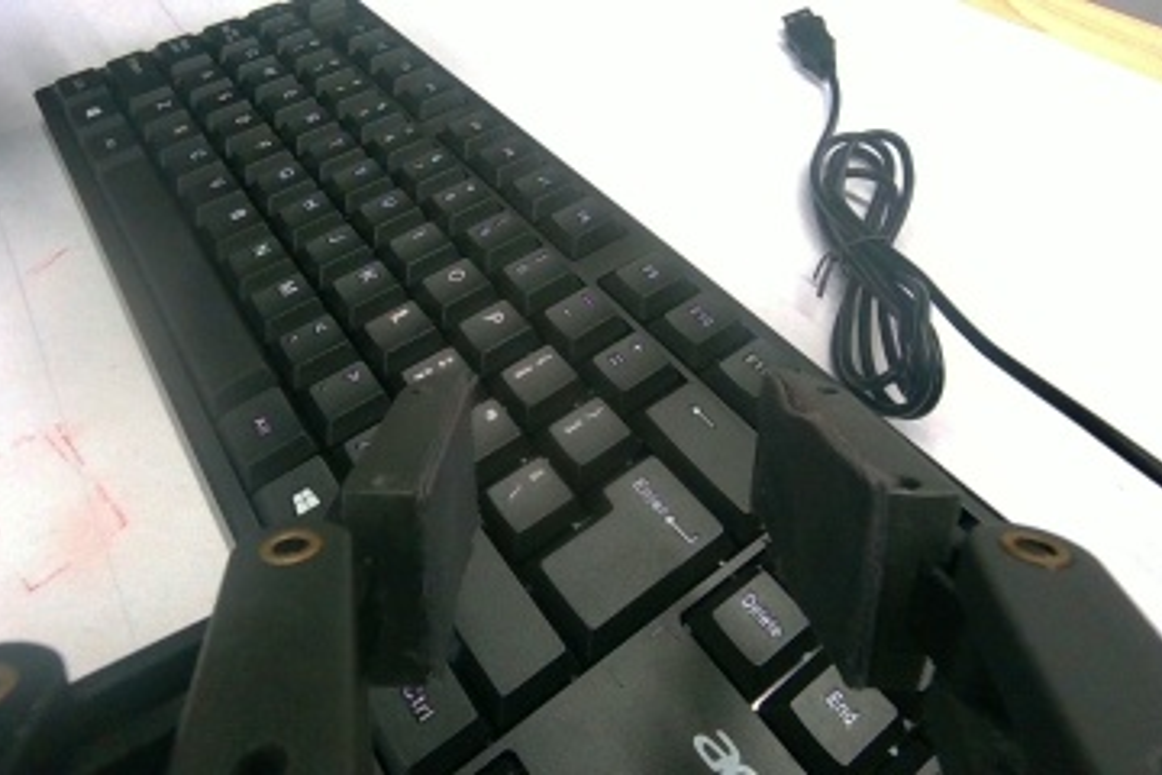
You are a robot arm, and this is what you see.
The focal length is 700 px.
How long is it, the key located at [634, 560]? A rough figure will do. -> Roughly 35 millimeters at its longest.
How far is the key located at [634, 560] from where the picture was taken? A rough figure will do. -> It's 134 millimeters away.
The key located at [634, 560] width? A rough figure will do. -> I'd estimate 19 millimeters.
